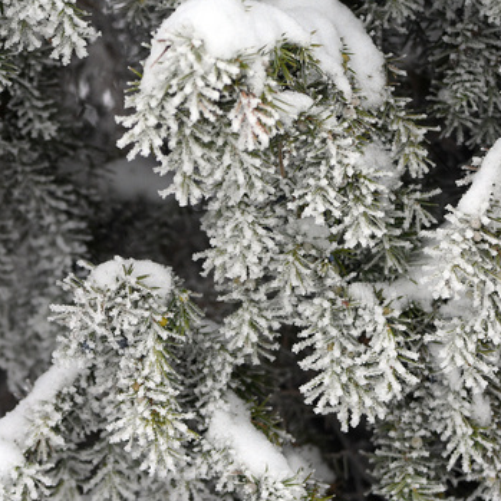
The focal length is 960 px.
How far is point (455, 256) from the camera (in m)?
0.627
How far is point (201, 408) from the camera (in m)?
0.722
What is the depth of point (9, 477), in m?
0.687
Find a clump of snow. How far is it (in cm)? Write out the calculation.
Position in the image: (280, 25)
Opposite edges: (165, 19), (381, 53)
Size in pixels = √((381 - 165)² + (53 - 19)²) = 219 px
Actual size ≈ 15.0 cm
Depth = focal length × actual size / size in pixels = 960 × 15.0 / 219 = 65.8 cm
